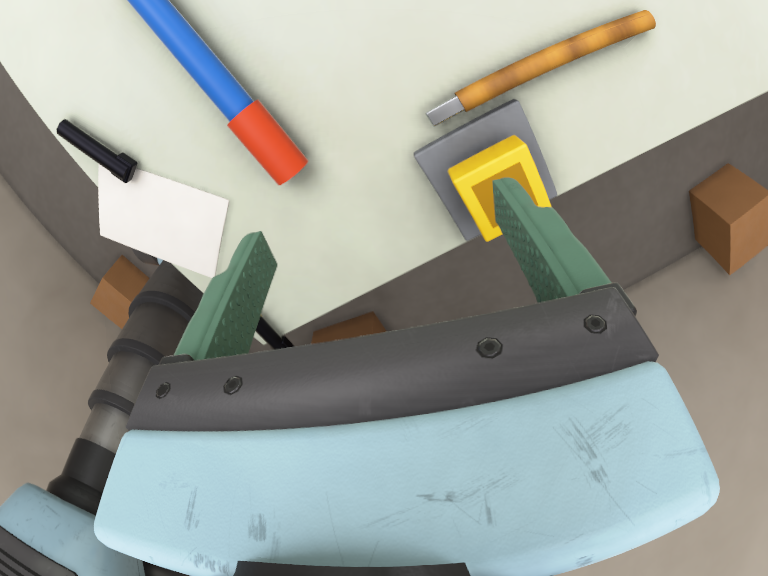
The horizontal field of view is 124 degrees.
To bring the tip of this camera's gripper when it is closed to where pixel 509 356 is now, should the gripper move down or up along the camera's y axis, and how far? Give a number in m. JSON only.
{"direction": "down", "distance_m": 0.039}

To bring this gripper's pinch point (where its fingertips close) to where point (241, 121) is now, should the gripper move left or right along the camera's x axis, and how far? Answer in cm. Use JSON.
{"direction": "left", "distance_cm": 9.0}

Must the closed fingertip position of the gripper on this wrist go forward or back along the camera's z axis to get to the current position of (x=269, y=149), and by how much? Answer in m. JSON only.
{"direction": "forward", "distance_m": 0.066}

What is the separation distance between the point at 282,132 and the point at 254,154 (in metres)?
0.024

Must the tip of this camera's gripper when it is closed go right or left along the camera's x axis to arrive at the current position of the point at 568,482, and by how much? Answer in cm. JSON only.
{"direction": "right", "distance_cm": 2.7}

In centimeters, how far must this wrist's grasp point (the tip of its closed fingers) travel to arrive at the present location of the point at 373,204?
12.9

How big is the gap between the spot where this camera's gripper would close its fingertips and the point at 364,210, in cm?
13.2

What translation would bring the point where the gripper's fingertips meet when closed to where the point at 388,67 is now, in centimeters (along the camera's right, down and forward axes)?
(0.6, -11.9, 5.6)

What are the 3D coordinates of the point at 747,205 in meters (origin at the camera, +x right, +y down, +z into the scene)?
(1.291, -0.293, 0.764)

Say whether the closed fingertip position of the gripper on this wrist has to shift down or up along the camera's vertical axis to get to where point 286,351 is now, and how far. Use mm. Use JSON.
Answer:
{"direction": "down", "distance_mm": 41}

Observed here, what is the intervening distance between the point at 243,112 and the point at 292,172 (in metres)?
0.054

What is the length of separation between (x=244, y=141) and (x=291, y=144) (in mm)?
33

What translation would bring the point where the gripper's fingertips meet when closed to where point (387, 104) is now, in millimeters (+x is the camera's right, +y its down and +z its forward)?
(5, -99, 73)

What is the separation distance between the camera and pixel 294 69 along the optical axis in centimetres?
20.5

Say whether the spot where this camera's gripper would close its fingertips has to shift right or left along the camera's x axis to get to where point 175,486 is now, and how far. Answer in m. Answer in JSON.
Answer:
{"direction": "left", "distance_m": 0.034}

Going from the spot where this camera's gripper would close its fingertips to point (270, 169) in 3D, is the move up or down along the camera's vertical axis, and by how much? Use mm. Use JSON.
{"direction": "up", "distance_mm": 53}

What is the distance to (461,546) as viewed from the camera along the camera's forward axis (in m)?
0.036

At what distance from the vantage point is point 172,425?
0.061 meters

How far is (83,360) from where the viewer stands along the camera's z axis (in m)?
1.096

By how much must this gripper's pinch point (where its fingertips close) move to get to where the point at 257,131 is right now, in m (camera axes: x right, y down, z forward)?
(-0.080, -0.075, 0.058)
